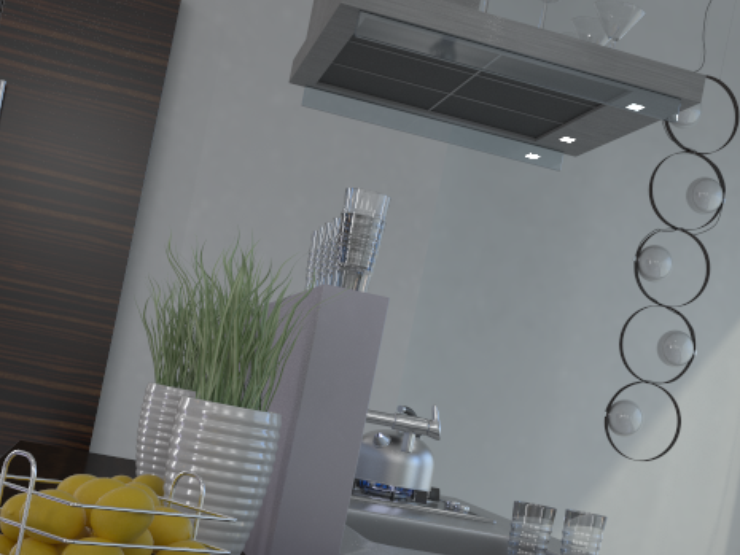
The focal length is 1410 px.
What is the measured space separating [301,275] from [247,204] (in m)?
0.34

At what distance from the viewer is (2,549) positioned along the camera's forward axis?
142cm

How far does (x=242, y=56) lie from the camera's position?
18.2 feet

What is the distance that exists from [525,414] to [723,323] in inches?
43.1

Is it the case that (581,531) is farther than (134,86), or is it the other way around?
(134,86)

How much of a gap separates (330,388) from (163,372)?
81cm

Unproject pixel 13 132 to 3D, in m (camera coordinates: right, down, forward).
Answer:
(-1.27, -0.51, 5.32)

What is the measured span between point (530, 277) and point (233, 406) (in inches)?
186

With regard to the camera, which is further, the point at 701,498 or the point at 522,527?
the point at 701,498

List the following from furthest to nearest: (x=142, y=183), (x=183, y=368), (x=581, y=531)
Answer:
(x=142, y=183) → (x=183, y=368) → (x=581, y=531)

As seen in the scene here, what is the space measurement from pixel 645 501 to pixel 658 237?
1.27 m

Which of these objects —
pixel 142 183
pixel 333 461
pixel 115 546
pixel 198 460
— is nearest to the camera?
pixel 115 546

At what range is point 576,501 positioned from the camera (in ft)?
21.6

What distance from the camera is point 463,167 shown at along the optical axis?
6.57m

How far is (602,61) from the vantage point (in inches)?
135

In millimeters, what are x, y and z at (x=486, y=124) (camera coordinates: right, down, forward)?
(353, -460, 4305)

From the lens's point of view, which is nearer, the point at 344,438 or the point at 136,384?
the point at 344,438

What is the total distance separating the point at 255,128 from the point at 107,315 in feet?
2.97

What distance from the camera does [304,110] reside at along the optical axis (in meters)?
5.58

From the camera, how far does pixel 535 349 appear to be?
6579 millimetres

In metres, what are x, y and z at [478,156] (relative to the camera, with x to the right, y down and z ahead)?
(0.50, -0.56, 6.58)

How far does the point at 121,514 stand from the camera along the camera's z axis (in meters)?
1.37

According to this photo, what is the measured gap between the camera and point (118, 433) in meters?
5.38
